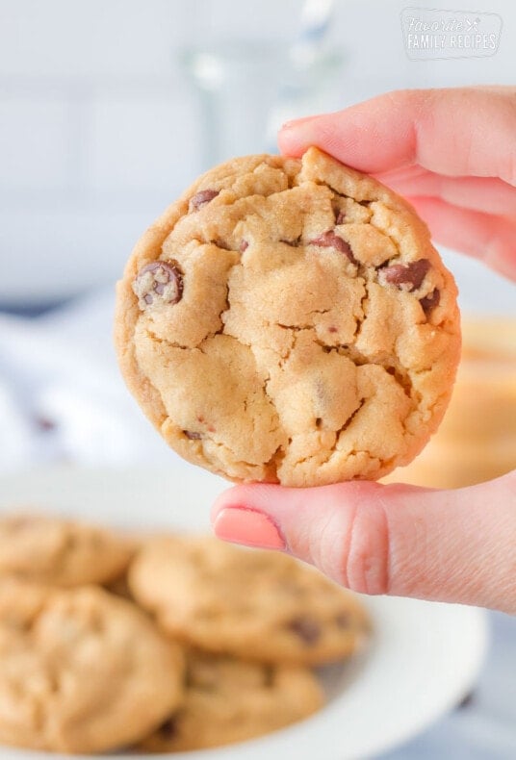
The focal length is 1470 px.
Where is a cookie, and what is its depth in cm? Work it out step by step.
Location: (289, 324)
Edge pixels: (136, 249), (448, 399)
Apparent size = sqrt((448 - 136)^2 + (399 - 249)^2) = 346 px
Actual size ≈ 7.4 cm
Depth = focal length * actual size / apparent size = 1470 * 7.4 / 346 = 31.4 cm
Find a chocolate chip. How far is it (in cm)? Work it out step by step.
Location: (404, 274)
Edge pixels: (378, 278), (428, 269)
Apparent size = sqrt((428 - 378)^2 + (278 - 269)^2) = 51 px
Actual size ≈ 1.1 cm
Depth = focal length * actual size / apparent size = 1470 * 1.1 / 51 = 31.7 cm
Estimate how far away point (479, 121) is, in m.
0.328
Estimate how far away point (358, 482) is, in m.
0.311
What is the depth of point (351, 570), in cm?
31.2
